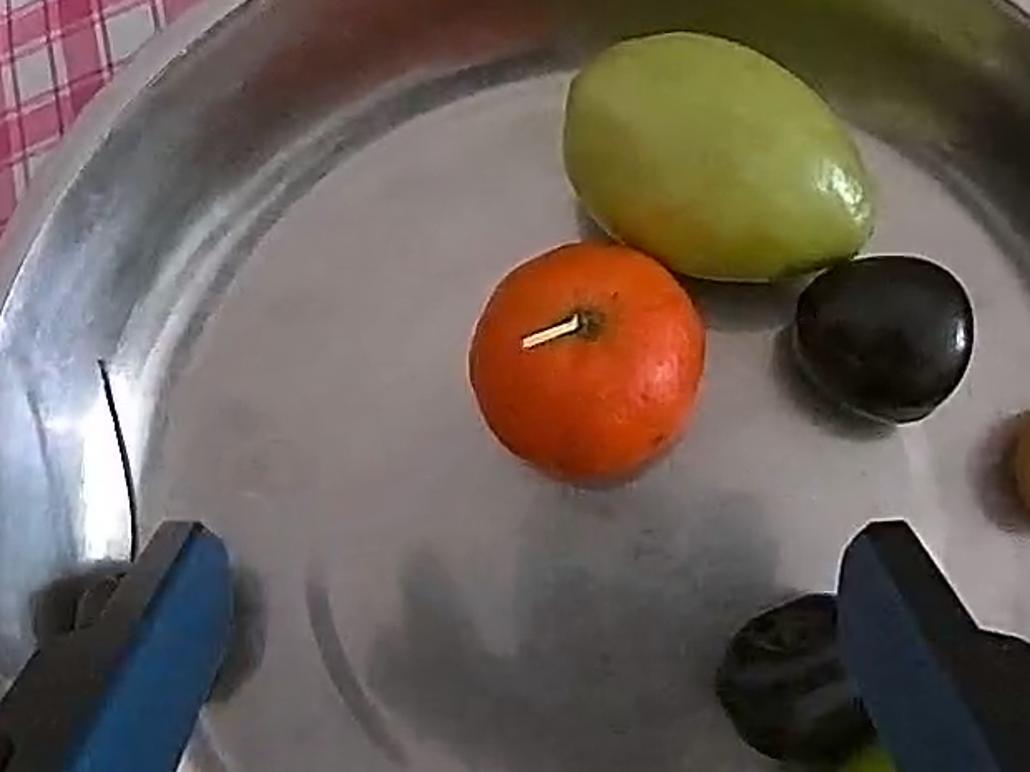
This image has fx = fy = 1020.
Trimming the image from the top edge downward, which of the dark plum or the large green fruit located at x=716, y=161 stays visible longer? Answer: the dark plum
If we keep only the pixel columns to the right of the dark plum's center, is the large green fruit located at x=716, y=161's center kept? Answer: no
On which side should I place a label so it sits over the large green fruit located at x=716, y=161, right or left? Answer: right
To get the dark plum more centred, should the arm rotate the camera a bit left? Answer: no
